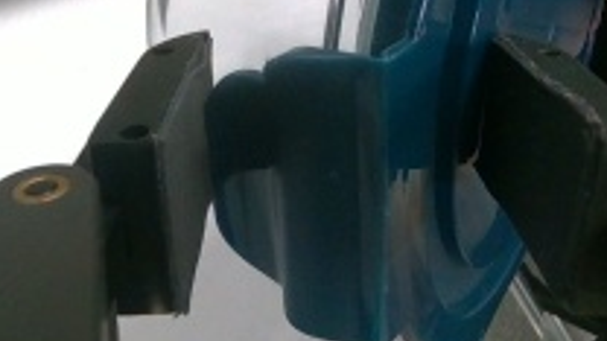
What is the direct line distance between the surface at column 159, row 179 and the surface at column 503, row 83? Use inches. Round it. It's about 2 in.
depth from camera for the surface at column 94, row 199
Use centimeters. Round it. Depth: 7 cm.
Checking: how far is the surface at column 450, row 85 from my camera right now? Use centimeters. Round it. About 10 cm from the camera.
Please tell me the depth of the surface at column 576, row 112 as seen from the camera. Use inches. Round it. 3 in from the camera.
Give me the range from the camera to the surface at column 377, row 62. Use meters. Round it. Depth: 0.08 m.
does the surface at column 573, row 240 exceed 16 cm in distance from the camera No.
